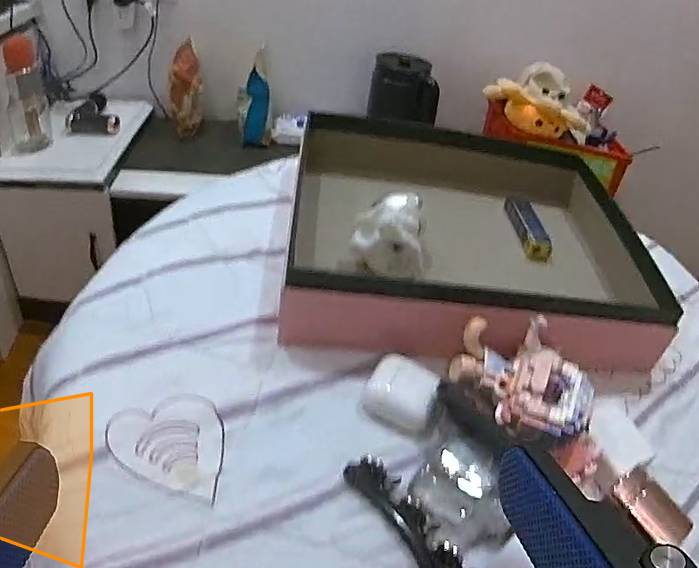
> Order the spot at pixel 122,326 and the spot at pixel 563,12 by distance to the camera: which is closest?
The spot at pixel 122,326.
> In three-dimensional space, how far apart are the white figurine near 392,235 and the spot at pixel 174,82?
Approximately 38 inches.
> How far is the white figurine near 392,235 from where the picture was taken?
Approximately 14 inches.
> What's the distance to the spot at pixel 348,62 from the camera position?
Approximately 48 inches.
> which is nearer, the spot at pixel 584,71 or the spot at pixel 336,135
The spot at pixel 336,135.
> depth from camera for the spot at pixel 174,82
Approximately 44 inches.
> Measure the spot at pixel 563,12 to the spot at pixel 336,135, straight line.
Approximately 39 inches.
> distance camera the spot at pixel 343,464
Approximately 11 inches.
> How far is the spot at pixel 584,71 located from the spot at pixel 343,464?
Approximately 51 inches.
